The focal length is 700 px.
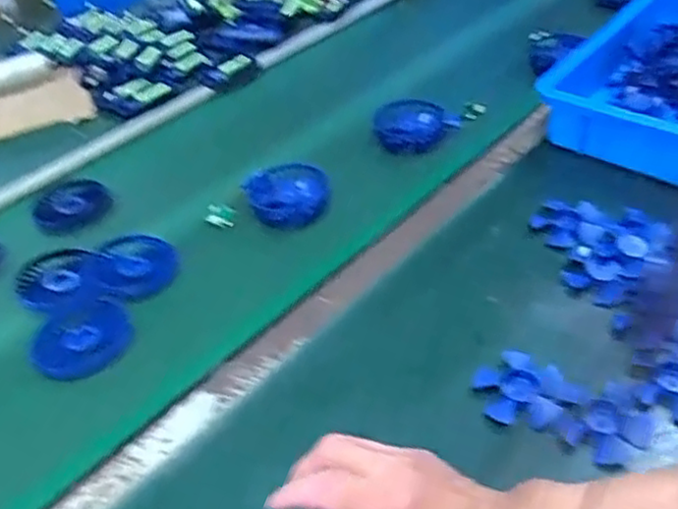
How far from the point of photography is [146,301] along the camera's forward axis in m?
0.698

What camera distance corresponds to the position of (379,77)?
3.341ft

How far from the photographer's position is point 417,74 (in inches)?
39.64

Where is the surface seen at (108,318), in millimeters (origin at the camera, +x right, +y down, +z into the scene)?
(-218, 60, 683)

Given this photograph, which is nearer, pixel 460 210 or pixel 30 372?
pixel 30 372

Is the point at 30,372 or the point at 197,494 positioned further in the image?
the point at 30,372

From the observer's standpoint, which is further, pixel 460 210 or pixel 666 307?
pixel 460 210

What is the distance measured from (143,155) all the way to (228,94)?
0.560 feet

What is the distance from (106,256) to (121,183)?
14.8 cm

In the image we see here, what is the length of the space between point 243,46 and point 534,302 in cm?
67.6

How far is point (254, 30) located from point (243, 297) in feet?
1.852

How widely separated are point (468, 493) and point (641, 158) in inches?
20.04

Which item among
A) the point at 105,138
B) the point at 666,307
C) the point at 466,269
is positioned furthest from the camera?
the point at 105,138

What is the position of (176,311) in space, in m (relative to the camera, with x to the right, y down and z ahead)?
(-0.158, 0.054, 0.700)

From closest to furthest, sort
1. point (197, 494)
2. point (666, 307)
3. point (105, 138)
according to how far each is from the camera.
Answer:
1. point (197, 494)
2. point (666, 307)
3. point (105, 138)

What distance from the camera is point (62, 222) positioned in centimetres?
81.2

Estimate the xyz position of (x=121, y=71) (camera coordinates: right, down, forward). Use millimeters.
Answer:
(-321, -271, 1034)

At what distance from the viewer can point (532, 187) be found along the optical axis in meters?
0.774

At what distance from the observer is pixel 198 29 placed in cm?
112.9

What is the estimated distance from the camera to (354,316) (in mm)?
634

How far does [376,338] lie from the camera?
2.011 feet

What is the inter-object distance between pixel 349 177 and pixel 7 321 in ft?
1.224

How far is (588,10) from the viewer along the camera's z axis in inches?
40.56
